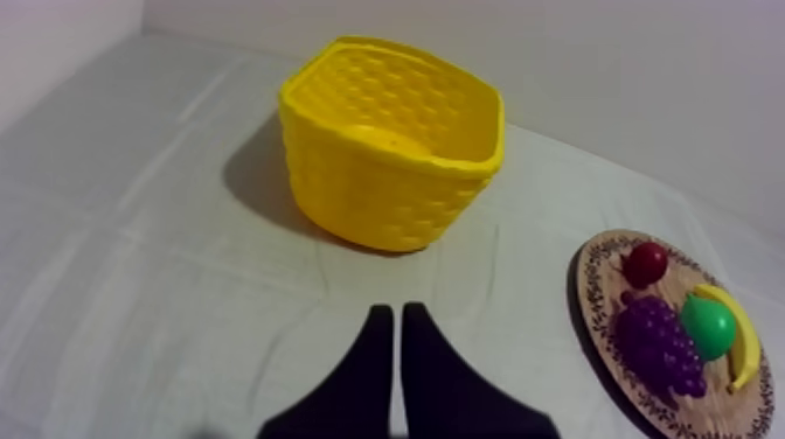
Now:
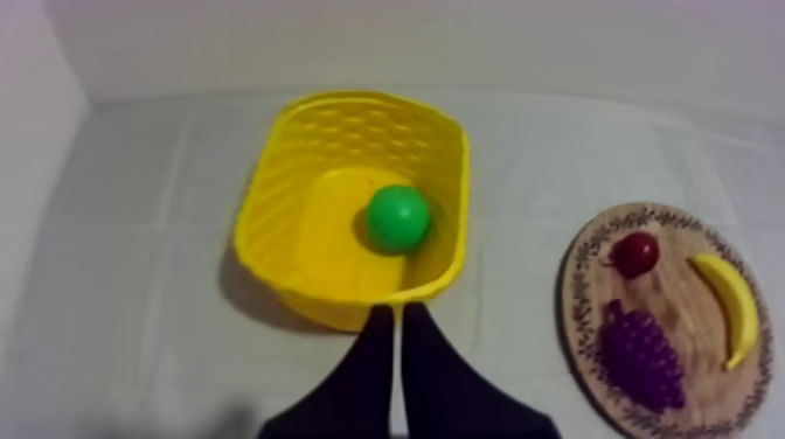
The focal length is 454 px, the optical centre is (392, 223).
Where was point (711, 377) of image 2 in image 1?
[718, 396]
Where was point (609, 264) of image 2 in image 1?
[618, 269]
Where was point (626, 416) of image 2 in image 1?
[643, 402]
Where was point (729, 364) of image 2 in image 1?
[735, 385]
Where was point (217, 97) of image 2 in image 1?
[262, 56]
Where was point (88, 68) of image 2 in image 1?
out of view
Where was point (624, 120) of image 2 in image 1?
[629, 180]
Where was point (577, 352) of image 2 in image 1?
[592, 327]
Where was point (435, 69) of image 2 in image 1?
hidden
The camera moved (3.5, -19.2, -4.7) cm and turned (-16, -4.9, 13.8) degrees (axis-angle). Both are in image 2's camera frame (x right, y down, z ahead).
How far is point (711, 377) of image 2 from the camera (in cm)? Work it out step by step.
Same point in image 1: (718, 396)
Lens distortion: too large to triangulate
Depth by eye ≈ 41.0 cm
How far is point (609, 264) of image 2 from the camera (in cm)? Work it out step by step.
Same point in image 1: (618, 269)
Lens distortion: too large to triangulate
Depth by eye ≈ 48.8 cm
